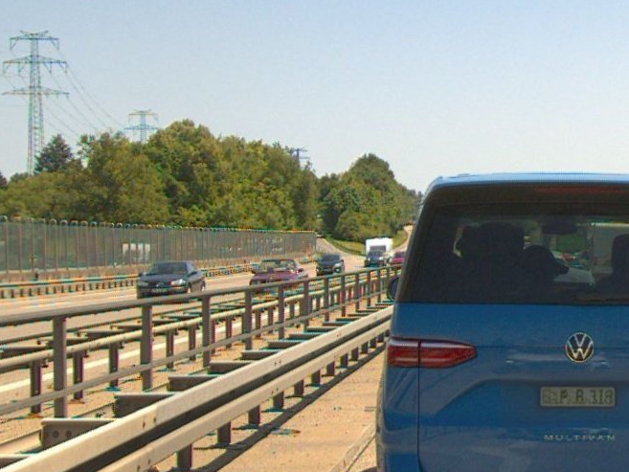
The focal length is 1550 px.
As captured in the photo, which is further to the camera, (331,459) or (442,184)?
(331,459)

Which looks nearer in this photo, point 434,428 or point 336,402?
point 434,428

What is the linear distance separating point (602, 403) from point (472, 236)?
5.14ft

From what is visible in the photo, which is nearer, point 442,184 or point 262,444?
point 442,184

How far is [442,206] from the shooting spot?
6975 mm

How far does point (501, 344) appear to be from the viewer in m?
6.80

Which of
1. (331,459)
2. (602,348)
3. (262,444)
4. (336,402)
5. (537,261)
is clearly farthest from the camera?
(336,402)

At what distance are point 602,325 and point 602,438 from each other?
18.5 inches

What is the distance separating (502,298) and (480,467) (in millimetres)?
725

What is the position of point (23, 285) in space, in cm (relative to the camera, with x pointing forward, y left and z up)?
(7355, 1311, -217)

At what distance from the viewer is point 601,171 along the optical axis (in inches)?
292

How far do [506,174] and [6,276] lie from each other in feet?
228

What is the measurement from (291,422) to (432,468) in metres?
6.69

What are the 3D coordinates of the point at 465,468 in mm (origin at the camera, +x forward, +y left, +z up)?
(6839, -667, -985)

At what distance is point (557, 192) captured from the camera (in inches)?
271

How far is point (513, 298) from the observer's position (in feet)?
22.2

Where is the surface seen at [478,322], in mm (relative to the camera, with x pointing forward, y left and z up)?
(6829, -722, -365)

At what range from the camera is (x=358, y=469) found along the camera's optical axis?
1120cm

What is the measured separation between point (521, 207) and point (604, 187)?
405 millimetres

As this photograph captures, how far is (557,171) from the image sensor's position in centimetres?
746

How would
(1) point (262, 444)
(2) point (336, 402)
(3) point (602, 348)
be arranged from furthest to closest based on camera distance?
(2) point (336, 402)
(1) point (262, 444)
(3) point (602, 348)

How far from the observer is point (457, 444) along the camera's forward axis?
6825 millimetres

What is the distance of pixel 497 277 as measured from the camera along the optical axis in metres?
7.06
